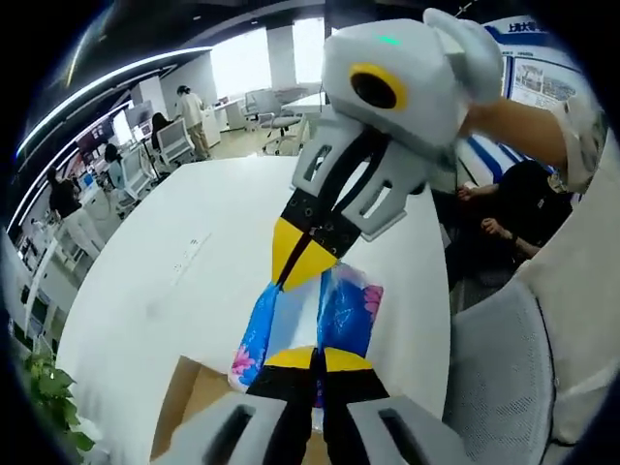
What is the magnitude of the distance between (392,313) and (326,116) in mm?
310

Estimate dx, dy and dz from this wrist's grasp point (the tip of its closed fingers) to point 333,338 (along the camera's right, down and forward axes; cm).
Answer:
(1.2, 0.6, 0.3)

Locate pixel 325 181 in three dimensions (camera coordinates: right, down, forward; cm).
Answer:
(0.3, -4.3, 11.7)

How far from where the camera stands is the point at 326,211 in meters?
0.124

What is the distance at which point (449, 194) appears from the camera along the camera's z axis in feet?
2.768

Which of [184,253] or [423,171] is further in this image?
[184,253]

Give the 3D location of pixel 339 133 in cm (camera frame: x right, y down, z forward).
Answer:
(1.2, -7.3, 10.9)

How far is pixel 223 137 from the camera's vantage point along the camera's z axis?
11.109 ft

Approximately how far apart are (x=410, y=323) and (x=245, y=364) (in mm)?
282

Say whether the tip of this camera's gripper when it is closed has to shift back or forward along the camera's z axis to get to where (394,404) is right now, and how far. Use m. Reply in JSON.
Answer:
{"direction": "back", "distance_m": 0.075}

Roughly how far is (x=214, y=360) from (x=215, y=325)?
0.068 meters

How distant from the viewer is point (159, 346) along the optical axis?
0.283m

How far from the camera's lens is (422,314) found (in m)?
0.315

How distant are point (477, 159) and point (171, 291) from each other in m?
2.992

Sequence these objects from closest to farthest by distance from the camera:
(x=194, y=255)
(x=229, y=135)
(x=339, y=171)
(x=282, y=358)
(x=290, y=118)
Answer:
(x=282, y=358) → (x=339, y=171) → (x=194, y=255) → (x=290, y=118) → (x=229, y=135)

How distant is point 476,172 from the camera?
1.900 meters

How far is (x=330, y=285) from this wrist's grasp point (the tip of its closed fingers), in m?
0.033

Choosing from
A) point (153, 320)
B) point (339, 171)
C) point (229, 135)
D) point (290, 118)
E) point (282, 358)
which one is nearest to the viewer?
point (282, 358)

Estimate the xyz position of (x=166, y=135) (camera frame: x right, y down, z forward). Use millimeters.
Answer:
(-1924, -1472, 1688)

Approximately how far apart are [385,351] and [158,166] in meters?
3.342

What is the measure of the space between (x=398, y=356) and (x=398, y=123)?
31.0 centimetres

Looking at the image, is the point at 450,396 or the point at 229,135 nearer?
the point at 450,396

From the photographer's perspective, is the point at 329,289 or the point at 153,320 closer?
the point at 329,289

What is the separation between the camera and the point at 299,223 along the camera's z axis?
0.406 feet

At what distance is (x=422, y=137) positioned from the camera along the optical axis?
0.076 meters

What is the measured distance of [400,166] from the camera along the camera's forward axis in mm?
103

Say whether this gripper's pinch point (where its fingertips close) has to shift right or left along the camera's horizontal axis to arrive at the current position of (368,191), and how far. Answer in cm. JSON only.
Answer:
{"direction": "right", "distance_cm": 3.1}
